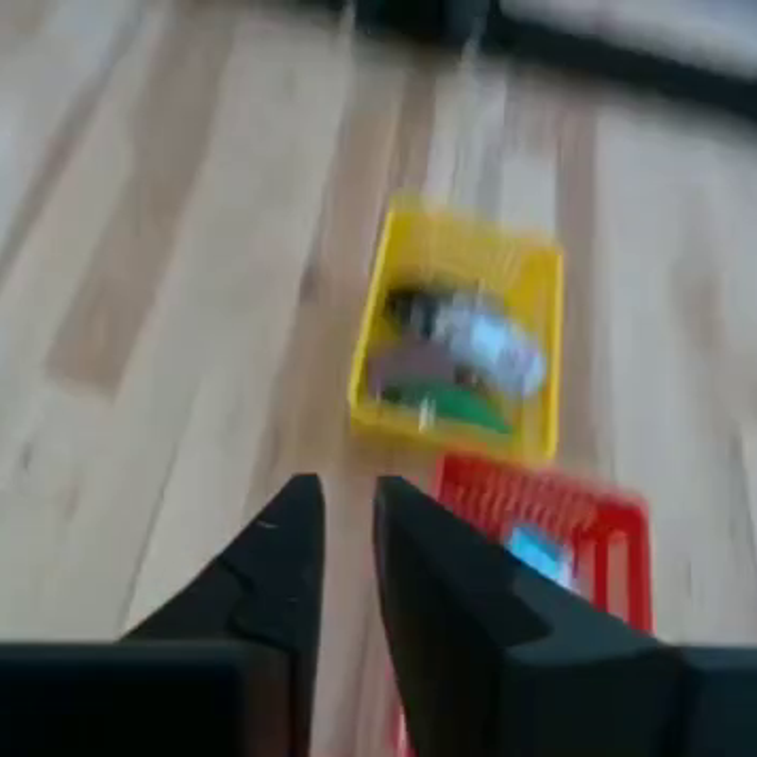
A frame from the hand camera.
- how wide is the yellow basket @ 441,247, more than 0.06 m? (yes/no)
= Yes
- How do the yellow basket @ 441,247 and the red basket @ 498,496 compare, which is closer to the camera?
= red basket
